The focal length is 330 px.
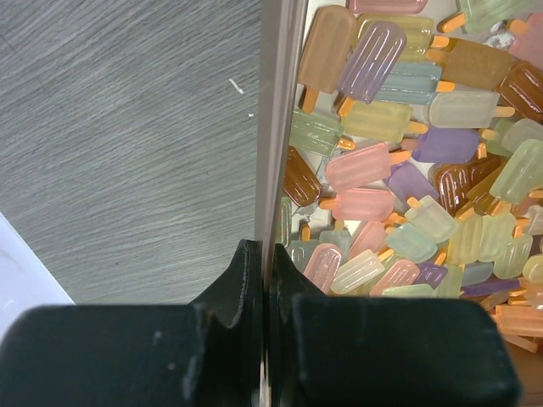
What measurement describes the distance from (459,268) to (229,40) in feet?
0.554

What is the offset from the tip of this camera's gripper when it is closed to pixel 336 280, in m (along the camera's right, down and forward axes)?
(0.036, 0.020, 0.021)

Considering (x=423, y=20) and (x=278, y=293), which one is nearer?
(x=278, y=293)

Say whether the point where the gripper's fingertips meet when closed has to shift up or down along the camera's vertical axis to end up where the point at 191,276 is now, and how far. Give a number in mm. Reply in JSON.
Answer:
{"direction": "down", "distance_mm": 39}

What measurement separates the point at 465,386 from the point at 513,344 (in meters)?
0.189

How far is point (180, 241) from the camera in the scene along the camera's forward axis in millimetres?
253

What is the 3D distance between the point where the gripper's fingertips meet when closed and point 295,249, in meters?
0.019

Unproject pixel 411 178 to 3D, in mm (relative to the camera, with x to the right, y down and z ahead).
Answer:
(62, -12, 148)

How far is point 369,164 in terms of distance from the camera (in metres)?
0.144

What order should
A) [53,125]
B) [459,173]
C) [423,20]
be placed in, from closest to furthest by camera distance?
[423,20] → [459,173] → [53,125]

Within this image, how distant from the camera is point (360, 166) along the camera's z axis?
14.5 cm

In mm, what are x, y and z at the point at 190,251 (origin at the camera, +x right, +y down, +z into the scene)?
(-63, 35, 256)

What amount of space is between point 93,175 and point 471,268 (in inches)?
9.79

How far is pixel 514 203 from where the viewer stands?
15.2 cm

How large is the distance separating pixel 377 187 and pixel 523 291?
0.101 m

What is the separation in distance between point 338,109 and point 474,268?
0.355ft

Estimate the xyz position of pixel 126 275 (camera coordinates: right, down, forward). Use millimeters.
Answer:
(-125, 60, 285)

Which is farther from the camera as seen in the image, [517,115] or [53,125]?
[53,125]

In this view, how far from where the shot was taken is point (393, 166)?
0.482 feet

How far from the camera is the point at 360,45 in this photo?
0.126 metres

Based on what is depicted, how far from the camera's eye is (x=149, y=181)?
0.766 feet

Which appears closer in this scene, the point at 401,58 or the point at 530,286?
the point at 401,58

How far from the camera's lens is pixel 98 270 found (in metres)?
0.290

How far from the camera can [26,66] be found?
21.3 cm

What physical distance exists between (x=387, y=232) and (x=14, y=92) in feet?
0.838

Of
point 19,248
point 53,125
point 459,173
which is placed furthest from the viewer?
point 19,248

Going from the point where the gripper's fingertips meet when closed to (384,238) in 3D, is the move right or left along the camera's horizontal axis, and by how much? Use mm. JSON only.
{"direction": "right", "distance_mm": 58}
